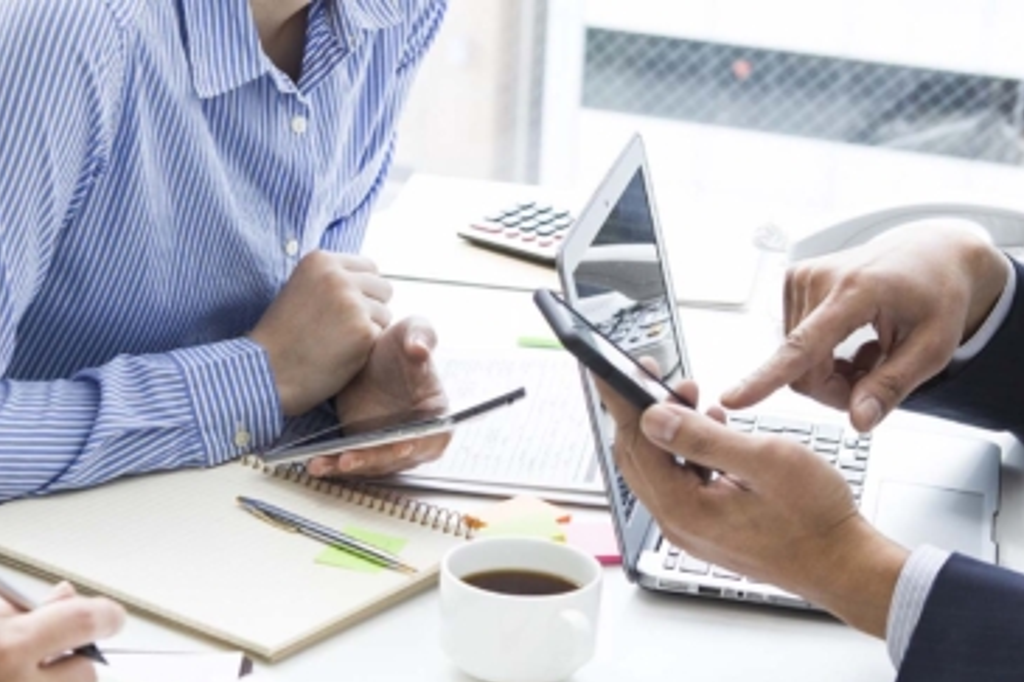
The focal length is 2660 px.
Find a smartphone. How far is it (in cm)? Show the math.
Position in the image: (385, 430)
Opposite edges: (259, 458), (526, 394)
Size in the image = sqrt((526 - 259)**2 + (458 - 394)**2) = 275 px
True size ~ 14.7 cm
Distance = focal length * true size / size in the image = 2660 * 14.7 / 275 = 142.2 cm
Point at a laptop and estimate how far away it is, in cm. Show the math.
Position in the image: (655, 329)
Opposite edges: (559, 256), (991, 559)
Size in the image = sqrt((991 - 559)**2 + (559 - 256)**2) = 528 px
True size ~ 29.2 cm
Distance = focal length * true size / size in the image = 2660 * 29.2 / 528 = 147.1 cm
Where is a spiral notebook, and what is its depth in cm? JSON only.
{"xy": [225, 548], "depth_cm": 135.8}
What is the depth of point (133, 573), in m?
1.327
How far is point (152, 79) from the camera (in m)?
1.463
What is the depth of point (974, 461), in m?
1.548
